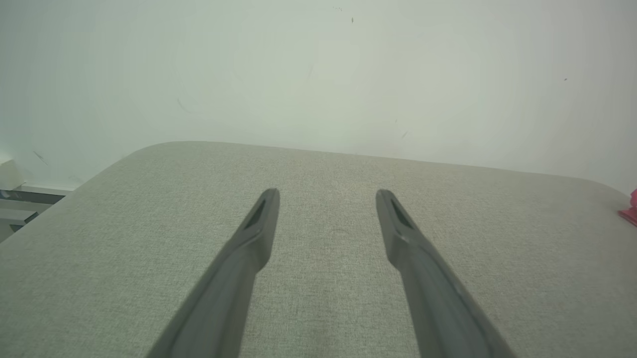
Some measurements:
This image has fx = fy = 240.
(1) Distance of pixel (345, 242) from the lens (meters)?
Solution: ~0.260 m
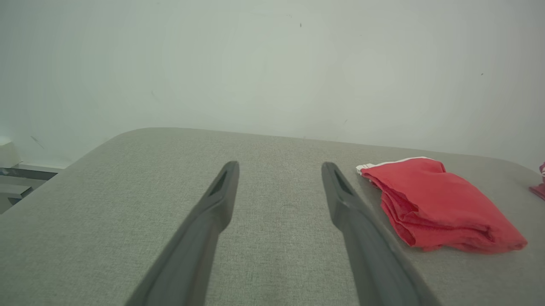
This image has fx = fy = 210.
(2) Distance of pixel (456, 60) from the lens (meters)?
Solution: ~0.586 m
